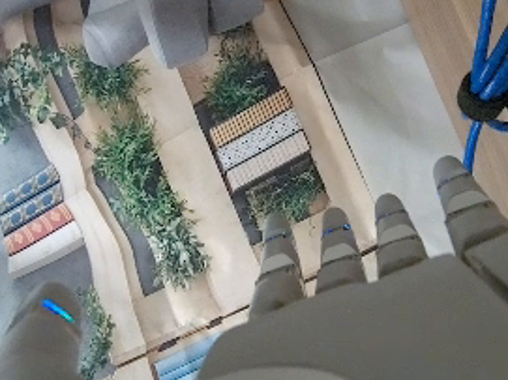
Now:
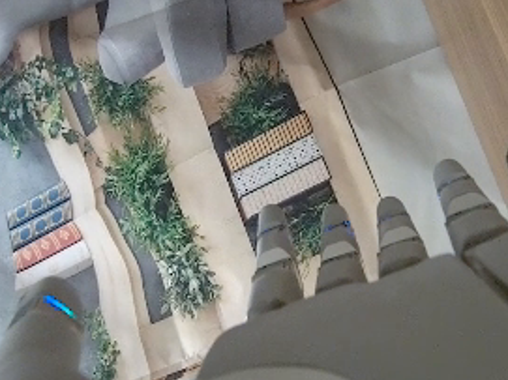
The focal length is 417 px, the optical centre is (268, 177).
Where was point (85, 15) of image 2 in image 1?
[68, 3]
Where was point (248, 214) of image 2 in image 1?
[234, 186]
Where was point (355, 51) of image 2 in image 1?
[330, 30]
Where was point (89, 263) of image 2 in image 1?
[81, 242]
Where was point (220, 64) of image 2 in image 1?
[202, 46]
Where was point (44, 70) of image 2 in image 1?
[29, 56]
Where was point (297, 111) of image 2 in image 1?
[277, 87]
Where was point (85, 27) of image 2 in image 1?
[68, 14]
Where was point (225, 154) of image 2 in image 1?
[210, 130]
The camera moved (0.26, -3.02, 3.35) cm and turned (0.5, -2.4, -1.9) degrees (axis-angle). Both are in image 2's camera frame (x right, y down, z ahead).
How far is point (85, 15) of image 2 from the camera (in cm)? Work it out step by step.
Match in image 1: (68, 3)
Lens distortion: small, but non-square pixels can throw off triangulation
Depth by eye ≈ 68.2 cm
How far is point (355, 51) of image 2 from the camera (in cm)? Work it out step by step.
Match in image 1: (330, 30)
Lens distortion: small, but non-square pixels can throw off triangulation
Depth by eye ≈ 58.2 cm
